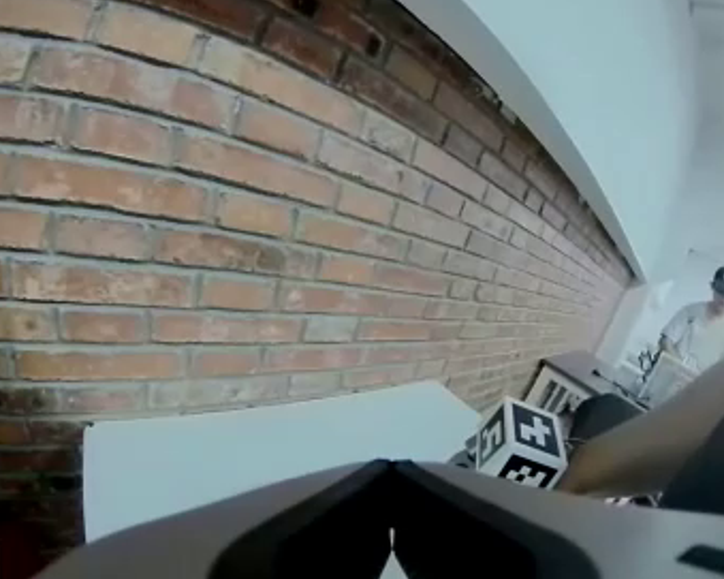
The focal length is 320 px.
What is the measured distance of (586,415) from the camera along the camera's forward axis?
1.168 meters

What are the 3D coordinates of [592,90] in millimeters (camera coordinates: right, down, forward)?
(500, -446, 556)

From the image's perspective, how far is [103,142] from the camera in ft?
0.967

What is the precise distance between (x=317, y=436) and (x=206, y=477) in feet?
0.676

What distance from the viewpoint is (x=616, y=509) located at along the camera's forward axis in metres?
0.057

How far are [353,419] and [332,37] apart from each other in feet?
2.145

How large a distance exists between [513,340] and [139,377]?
1158mm

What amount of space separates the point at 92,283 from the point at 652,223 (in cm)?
243.6

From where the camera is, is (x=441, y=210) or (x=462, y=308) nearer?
(x=441, y=210)

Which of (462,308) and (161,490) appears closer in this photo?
(161,490)

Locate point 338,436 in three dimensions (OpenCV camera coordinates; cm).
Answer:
(-4.5, 26.9, 55.5)

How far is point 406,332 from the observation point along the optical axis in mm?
730

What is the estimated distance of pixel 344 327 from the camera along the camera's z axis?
2.013 feet

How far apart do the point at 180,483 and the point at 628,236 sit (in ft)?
5.662

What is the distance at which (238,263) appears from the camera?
447mm

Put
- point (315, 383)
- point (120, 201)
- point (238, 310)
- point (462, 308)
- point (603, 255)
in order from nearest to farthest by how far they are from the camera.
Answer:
point (120, 201) → point (238, 310) → point (315, 383) → point (462, 308) → point (603, 255)

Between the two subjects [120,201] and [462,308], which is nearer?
[120,201]

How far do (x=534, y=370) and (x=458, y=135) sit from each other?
52.59 inches

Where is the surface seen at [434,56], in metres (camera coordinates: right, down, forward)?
(0.120, -0.403, 0.484)

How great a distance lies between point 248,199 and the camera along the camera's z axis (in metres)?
0.422

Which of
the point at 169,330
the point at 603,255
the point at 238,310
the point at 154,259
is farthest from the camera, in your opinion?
the point at 603,255

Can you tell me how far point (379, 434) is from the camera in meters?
0.595

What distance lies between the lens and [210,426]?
475mm
